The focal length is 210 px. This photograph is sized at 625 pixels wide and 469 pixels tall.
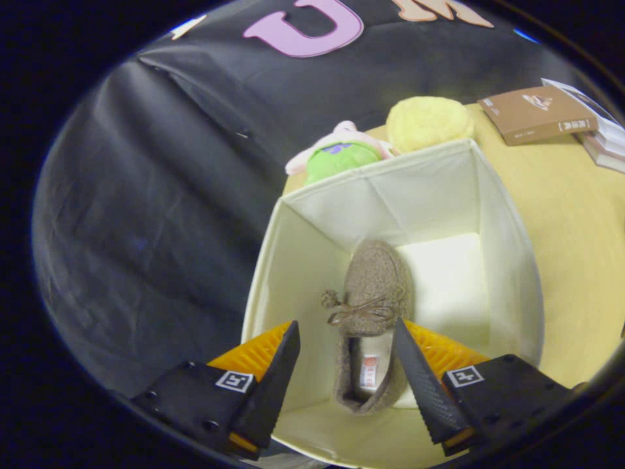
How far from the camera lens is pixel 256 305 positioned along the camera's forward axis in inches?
7.31

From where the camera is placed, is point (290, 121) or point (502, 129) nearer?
point (502, 129)

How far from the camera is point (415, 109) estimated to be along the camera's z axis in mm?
272

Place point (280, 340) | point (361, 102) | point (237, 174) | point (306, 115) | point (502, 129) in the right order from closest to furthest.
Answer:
point (280, 340), point (502, 129), point (361, 102), point (306, 115), point (237, 174)

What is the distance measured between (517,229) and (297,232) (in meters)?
0.207

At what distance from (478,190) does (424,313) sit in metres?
0.171

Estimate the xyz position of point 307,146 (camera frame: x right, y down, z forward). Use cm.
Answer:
(-2.9, -36.4, 71.4)

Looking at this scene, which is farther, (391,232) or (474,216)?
(391,232)

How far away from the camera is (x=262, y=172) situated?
0.787m

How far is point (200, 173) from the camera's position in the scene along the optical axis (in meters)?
0.635

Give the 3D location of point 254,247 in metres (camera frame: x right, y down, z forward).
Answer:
(-0.223, 0.053, 0.792)

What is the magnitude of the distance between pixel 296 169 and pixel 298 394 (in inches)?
17.29

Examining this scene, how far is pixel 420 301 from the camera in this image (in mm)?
223

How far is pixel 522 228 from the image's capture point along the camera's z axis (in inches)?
2.85

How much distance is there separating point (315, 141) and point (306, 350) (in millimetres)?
715

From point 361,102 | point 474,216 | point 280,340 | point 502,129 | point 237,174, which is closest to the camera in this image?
point 280,340

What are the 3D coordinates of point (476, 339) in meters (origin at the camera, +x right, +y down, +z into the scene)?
(0.176, 0.135, 0.157)

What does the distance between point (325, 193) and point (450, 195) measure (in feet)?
0.396

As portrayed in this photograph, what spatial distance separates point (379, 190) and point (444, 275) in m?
0.143

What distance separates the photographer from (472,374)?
48 mm

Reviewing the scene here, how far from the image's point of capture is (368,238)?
0.266 metres

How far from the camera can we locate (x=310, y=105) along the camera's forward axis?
1.876 ft

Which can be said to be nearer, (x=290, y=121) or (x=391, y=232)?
(x=391, y=232)
